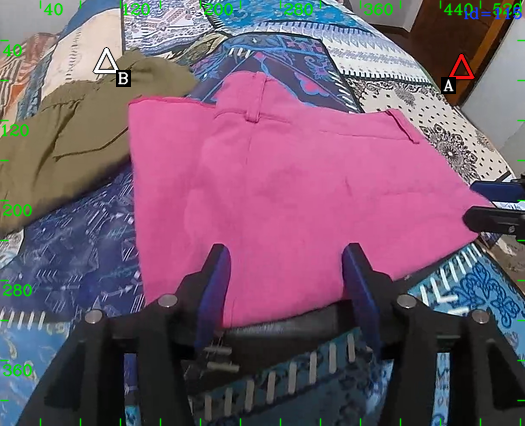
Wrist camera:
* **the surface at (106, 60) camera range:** 0.32 m
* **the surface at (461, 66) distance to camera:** 1.29 m
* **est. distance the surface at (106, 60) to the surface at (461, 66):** 2.13 m
